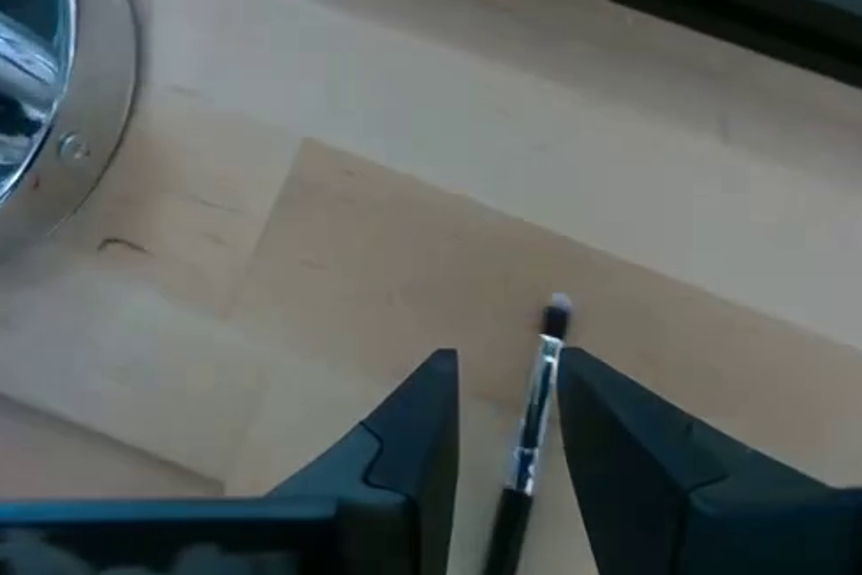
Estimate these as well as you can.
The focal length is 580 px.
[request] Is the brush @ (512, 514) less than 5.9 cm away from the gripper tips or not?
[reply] yes
